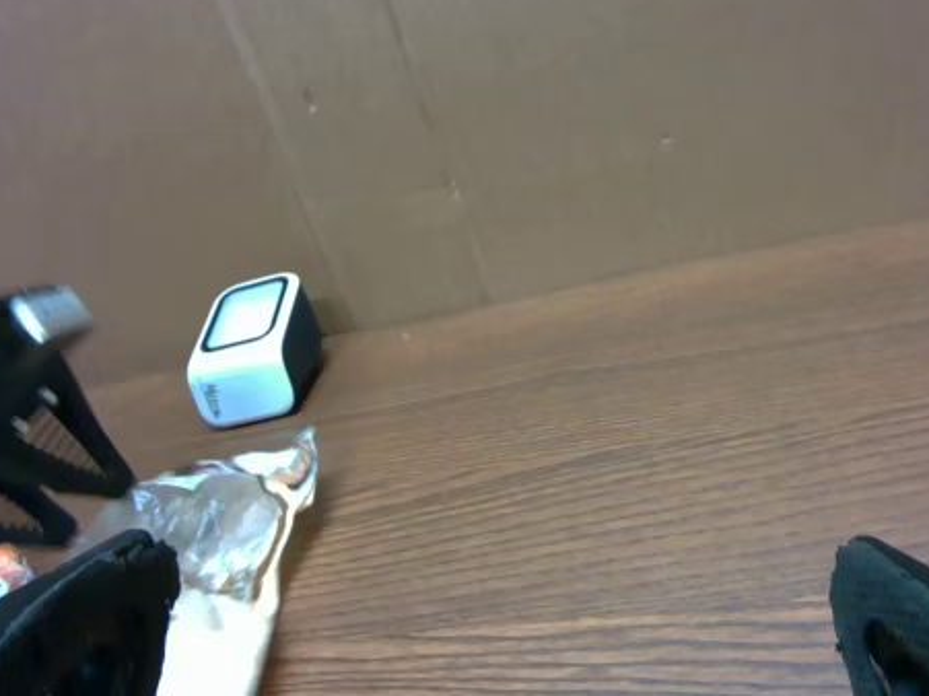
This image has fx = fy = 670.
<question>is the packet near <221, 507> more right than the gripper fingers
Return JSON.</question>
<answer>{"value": false}</answer>
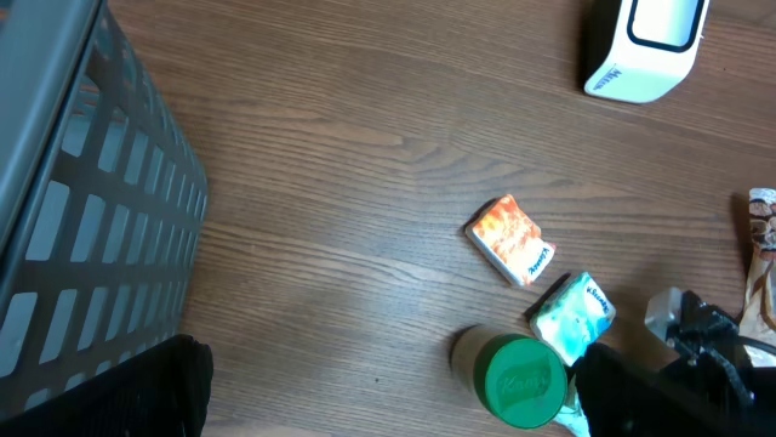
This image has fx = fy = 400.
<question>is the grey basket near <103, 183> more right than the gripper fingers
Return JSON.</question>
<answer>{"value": false}</answer>
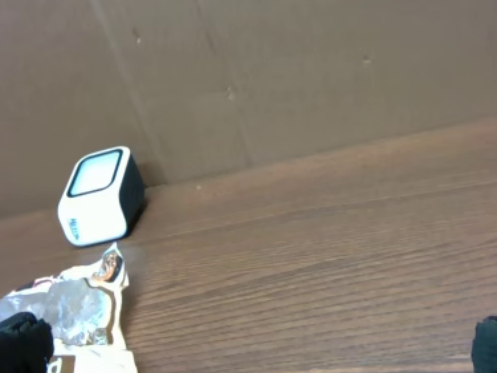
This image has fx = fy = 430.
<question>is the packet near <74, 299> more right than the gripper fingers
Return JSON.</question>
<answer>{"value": false}</answer>
